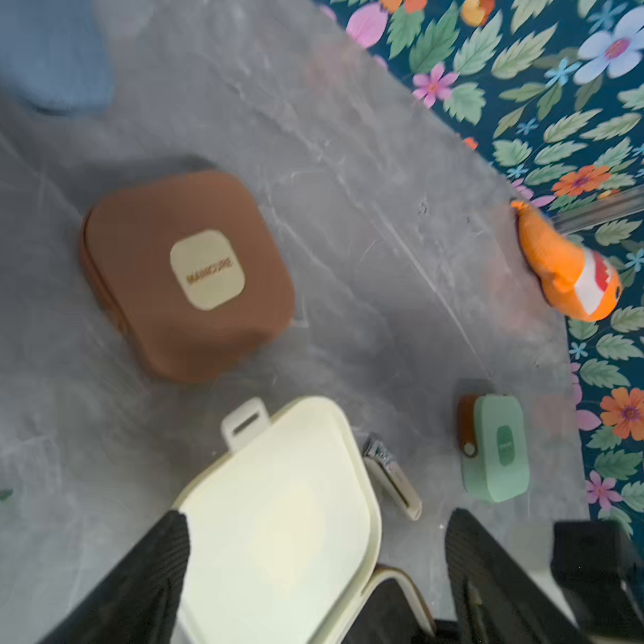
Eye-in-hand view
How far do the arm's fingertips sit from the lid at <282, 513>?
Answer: 0.09 meters
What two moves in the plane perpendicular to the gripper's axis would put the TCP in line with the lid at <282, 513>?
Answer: left 0.02 meters, down 0.07 meters
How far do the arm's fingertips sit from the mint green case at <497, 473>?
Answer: 0.36 meters
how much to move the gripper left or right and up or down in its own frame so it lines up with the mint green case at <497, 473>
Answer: right 0.19 meters, down 0.22 meters
